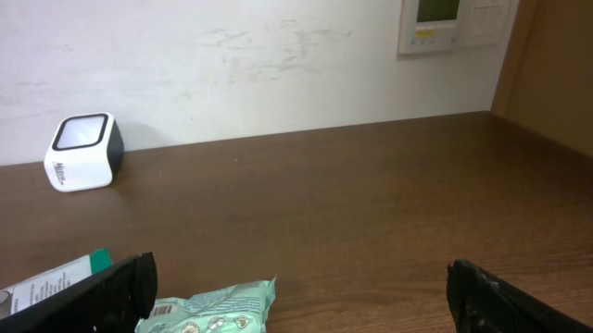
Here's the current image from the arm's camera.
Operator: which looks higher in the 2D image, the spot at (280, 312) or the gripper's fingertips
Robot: the gripper's fingertips
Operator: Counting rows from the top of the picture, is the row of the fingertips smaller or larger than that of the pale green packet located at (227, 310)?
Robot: smaller
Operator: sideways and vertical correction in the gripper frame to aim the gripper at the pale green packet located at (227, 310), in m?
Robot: 0.050 meters to the left, then 0.120 meters down
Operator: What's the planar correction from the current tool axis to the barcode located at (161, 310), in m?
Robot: 0.109 meters to the left, then 0.139 meters down
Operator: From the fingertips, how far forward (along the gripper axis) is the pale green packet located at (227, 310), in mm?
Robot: about 86 millimeters
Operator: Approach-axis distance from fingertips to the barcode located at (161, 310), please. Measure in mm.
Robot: about 101 millimeters
